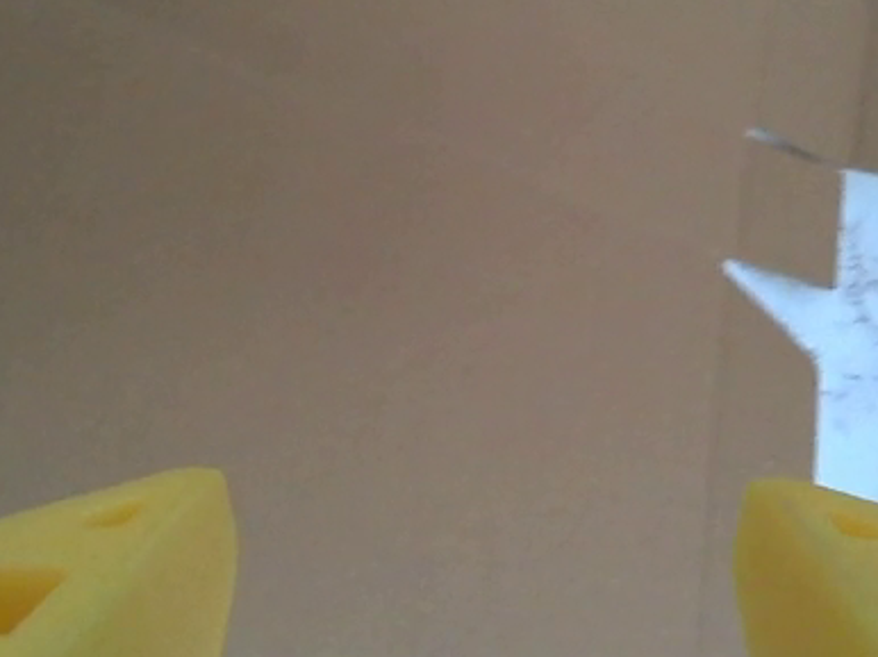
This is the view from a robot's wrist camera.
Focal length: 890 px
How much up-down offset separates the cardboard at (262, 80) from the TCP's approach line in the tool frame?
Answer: 8 mm up
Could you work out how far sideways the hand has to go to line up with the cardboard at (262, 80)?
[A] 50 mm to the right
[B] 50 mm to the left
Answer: [B]
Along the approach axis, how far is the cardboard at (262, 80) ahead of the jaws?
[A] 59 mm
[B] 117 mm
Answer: [B]
